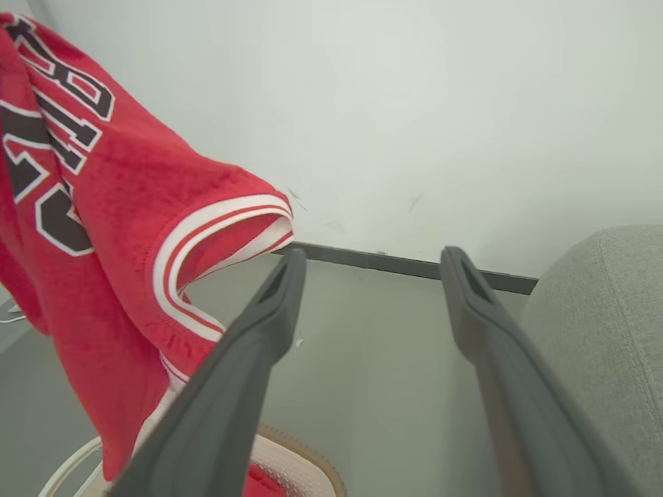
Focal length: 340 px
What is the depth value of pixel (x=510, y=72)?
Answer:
Approximately 0.457 meters.
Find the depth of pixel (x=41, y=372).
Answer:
Approximately 0.682 meters.
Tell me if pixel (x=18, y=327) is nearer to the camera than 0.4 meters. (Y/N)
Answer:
N.
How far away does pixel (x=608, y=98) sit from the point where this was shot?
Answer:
Approximately 0.429 meters.
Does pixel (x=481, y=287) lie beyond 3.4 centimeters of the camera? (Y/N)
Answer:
Y.
